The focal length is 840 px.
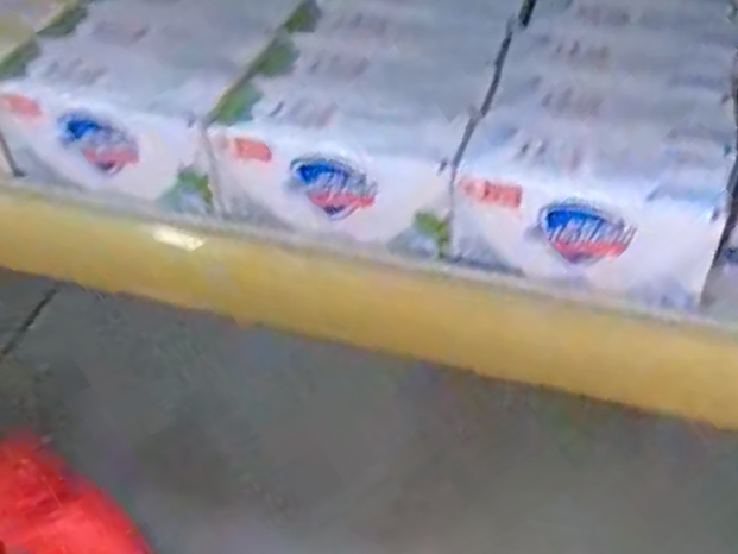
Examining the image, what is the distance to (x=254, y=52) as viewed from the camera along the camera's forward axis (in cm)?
37.1

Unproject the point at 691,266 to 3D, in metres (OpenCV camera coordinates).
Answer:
(0.117, -0.004, 0.296)

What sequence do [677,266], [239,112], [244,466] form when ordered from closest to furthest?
[677,266] → [239,112] → [244,466]

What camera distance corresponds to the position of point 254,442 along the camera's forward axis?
30.12 inches

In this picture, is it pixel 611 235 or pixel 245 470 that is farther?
pixel 245 470

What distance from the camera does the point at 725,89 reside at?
33.9cm

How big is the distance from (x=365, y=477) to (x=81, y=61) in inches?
20.94

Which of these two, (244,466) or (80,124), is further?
(244,466)

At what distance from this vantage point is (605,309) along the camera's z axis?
0.319 metres

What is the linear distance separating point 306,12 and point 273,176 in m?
0.097

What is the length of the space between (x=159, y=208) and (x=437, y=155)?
0.124m

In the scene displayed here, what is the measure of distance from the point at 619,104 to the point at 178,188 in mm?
181

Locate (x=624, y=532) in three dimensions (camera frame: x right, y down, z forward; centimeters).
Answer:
(24.2, 24.1, 77.0)

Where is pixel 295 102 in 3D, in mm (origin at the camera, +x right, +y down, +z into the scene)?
(-28, -68, 334)

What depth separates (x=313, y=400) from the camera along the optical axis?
0.765 m

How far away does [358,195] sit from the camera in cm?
32.5

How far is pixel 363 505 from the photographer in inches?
31.29

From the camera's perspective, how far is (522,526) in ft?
2.560

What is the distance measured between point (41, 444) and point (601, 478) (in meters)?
0.523

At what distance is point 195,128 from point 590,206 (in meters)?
0.152

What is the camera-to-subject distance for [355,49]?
0.367m

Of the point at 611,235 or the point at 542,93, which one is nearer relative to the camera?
the point at 611,235

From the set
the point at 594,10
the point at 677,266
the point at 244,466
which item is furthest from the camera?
the point at 244,466
